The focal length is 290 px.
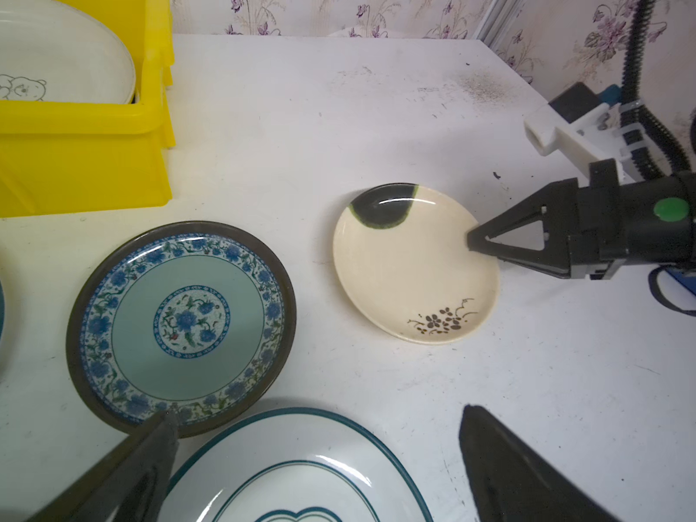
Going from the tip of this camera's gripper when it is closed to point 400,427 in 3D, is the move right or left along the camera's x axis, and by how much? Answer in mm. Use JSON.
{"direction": "right", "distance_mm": 48}

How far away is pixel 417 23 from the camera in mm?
613

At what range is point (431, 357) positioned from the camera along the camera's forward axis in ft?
0.854

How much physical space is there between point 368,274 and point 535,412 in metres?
0.176

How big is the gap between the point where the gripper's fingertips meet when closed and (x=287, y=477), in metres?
0.123

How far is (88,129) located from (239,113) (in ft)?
0.657

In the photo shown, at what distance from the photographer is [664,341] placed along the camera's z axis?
35.3cm

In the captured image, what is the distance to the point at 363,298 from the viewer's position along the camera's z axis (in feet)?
0.850

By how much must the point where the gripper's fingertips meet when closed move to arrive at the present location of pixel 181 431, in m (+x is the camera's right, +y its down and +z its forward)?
(-0.091, 0.047, 0.076)

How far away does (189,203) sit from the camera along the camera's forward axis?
263 millimetres

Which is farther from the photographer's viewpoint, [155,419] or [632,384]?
[632,384]

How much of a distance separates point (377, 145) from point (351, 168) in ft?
0.203

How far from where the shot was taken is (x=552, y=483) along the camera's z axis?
0.068m

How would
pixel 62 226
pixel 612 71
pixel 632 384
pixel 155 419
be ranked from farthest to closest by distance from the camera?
pixel 612 71, pixel 632 384, pixel 62 226, pixel 155 419

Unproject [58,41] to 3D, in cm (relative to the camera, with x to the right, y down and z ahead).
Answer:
(-28.6, -20.4, 26.1)

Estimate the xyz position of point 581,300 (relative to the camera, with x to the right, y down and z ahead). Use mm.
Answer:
(255, 40, 348)

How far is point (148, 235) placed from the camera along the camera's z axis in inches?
8.59

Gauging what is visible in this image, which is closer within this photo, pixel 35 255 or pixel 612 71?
pixel 35 255

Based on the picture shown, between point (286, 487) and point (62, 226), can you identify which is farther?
point (62, 226)

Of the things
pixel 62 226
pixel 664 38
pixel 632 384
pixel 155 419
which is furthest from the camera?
pixel 664 38

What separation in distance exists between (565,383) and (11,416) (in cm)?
41.8

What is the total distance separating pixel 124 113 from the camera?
0.556 feet

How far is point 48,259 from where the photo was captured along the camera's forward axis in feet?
0.668

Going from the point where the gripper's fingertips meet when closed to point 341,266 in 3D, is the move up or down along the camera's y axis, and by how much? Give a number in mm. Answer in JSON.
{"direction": "up", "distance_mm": 45}

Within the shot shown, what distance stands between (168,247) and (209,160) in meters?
0.111

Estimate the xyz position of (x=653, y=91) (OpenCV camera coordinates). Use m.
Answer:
(0.517, -0.271, 0.548)

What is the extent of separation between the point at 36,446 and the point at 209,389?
0.315 ft
